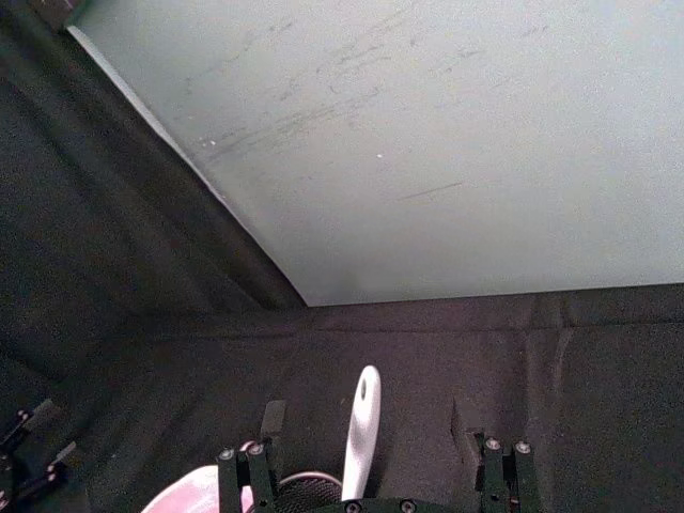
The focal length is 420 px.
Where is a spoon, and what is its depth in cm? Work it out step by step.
Position in the image: (362, 433)
Edge pixels: (347, 431), (376, 436)
Size in the image = sqrt((376 - 347)^2 + (436 - 431)^2) = 29 px
Real size: about 1.3 cm
Depth = focal length * real size / size in the image = 420 * 1.3 / 29 = 18.8 cm
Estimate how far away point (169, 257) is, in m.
0.941
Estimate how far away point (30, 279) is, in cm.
79.8
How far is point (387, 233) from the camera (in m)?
0.835
